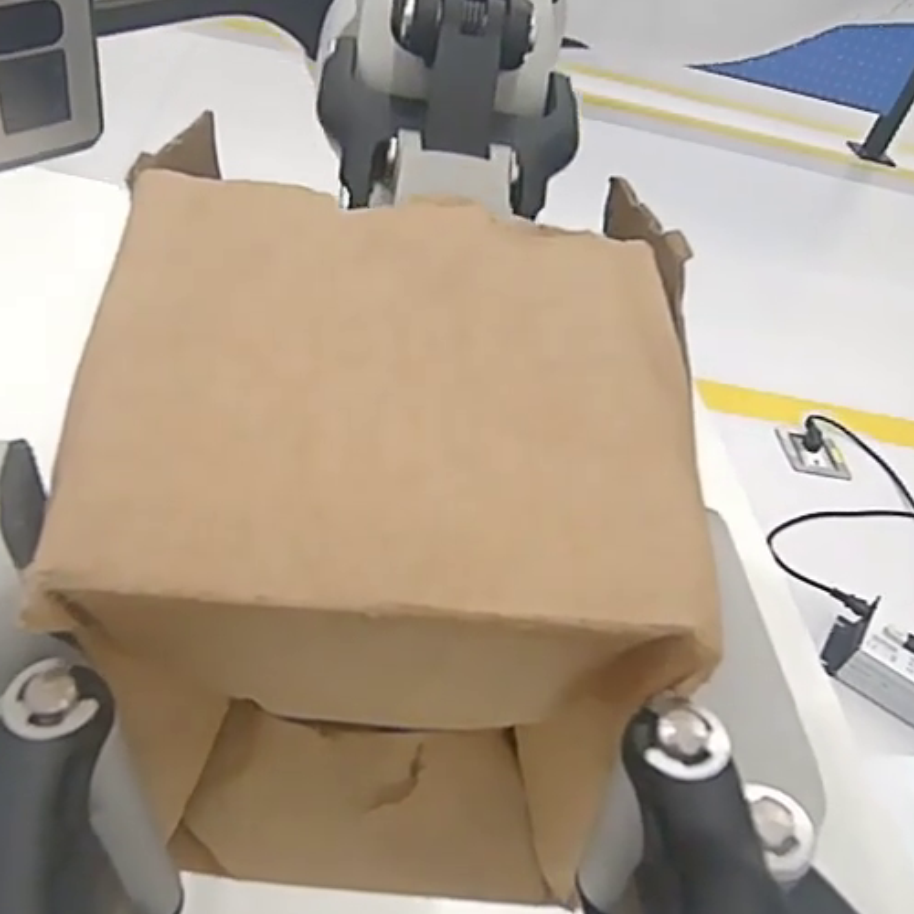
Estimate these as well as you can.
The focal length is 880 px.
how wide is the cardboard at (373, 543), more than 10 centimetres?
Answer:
no
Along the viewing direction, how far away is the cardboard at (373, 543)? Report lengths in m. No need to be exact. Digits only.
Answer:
0.09
